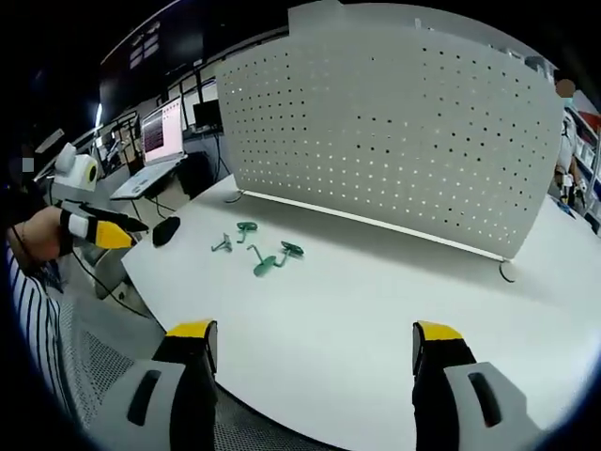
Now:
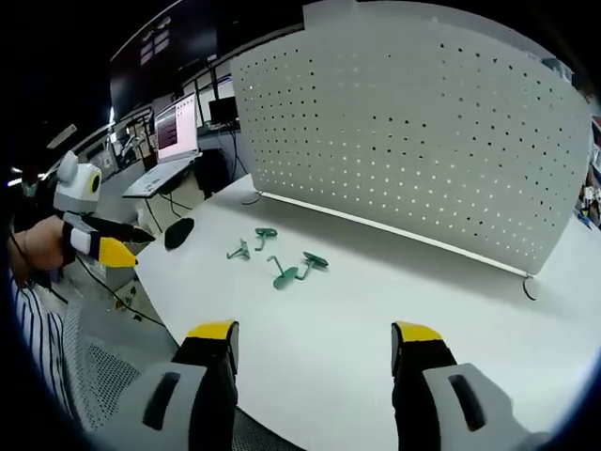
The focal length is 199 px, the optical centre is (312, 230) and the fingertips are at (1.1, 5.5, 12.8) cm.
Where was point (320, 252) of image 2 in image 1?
[298, 242]
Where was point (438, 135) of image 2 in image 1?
[418, 133]
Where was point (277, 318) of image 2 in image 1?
[257, 304]
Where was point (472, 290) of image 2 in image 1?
[450, 275]
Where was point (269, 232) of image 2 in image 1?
[249, 226]
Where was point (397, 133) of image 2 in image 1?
[380, 132]
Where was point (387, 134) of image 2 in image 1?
[370, 133]
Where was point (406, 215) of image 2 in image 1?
[389, 209]
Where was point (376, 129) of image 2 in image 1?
[358, 128]
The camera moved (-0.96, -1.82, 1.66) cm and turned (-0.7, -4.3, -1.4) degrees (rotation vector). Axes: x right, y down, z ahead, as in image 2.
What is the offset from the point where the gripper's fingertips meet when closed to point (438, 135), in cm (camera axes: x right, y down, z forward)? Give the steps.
In image 1: (418, 133)
Lens distortion: too large to triangulate
Depth by eye ~ 21.7 cm
Right of the camera ~ 17.8 cm
Down from the camera ~ -13.5 cm
From the fingertips = (right, down, depth) - fingertips = (17.8, -13.5, 21.7) - (1.1, 5.5, 12.8) = (16.7, -19.0, 8.9) cm
Between the fingers? no
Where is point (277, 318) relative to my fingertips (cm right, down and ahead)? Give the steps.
In image 1: (257, 304)
Lens distortion: too large to triangulate
Depth by eye ~ 24.7 cm
Right of the camera ~ -4.7 cm
Down from the camera ~ 11.9 cm
From the fingertips = (right, down, depth) - fingertips = (-4.7, 11.9, 24.7) - (1.1, 5.5, 12.8) = (-5.8, 6.4, 11.9) cm
Between the fingers? no
